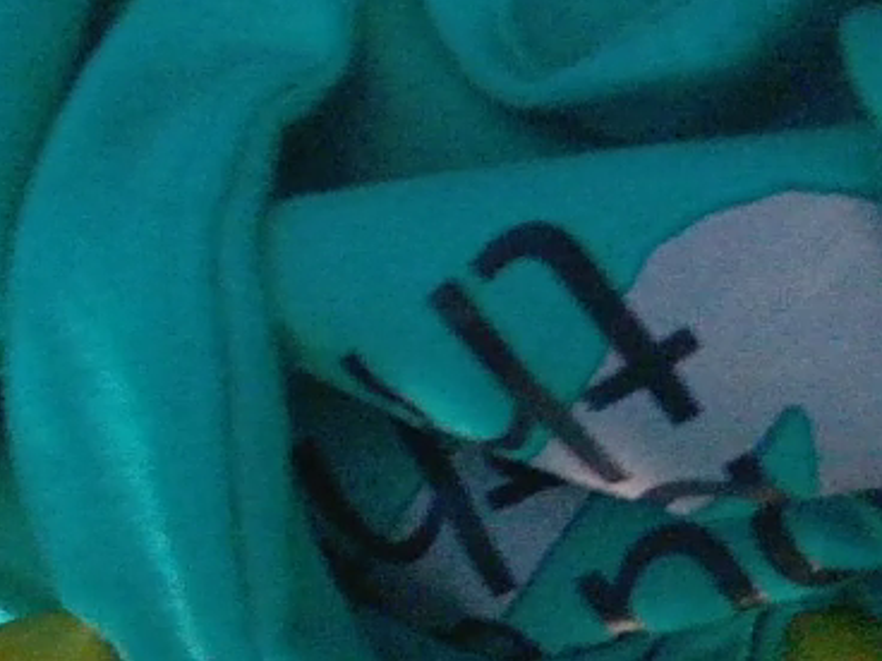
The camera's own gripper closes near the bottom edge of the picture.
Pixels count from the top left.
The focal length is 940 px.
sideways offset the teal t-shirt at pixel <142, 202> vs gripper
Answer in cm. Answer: I'd say 2.3cm to the left.
